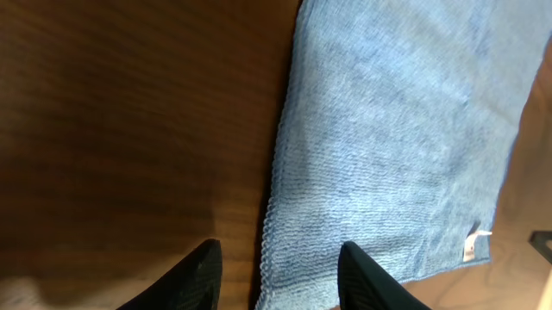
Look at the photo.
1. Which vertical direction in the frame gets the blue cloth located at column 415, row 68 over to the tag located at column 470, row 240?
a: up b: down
b
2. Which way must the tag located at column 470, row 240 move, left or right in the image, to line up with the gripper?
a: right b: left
b
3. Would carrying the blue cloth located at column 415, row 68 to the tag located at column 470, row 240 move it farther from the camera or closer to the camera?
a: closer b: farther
b
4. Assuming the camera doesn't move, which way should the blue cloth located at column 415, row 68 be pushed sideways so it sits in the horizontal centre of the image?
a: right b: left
b
